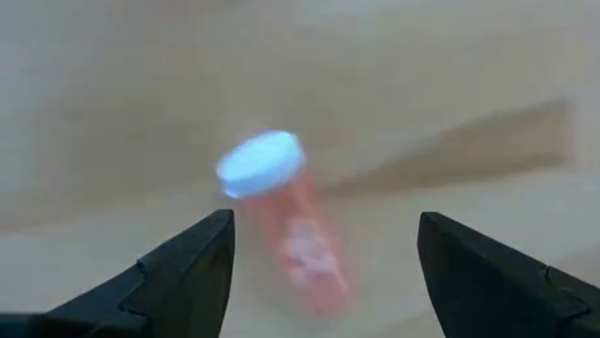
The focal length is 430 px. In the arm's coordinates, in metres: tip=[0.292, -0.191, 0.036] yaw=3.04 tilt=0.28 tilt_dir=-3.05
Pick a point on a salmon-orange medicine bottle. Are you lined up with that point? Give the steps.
Salmon-orange medicine bottle: at (300, 233)
Going straight down, the gripper lands at: (293, 179)
Error right in the image: about 0.005 m
Error up in the image: about -0.026 m
Image right, in the arm's axes = (cos(yaw), sin(yaw)) = (cos(3.04), sin(3.04)) = (-0.995, 0.101)
Image up, in the arm's axes = (-sin(yaw), cos(yaw)) = (-0.101, -0.995)
Move = error right * image right + error up * image up = 0.005 * (-0.995, 0.101) + (-0.026) * (-0.101, -0.995) = (-0.002, 0.026) m
Target = tip + move = (0.292, -0.191) + (-0.002, 0.026) = (0.290, -0.165) m
Length of the move = sqrt((-0.002)^2 + 0.026^2) = 0.026 m
Lined up (within 0.02 m)? 0.026 >= 0.02, so no
